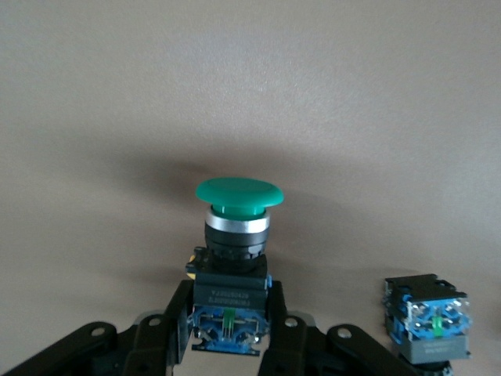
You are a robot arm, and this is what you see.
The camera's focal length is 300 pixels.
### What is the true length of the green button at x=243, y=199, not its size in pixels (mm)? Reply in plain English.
The maximum extent of the green button at x=243, y=199 is roughly 40mm.

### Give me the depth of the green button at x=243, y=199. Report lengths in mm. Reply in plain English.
The depth of the green button at x=243, y=199 is 135mm.

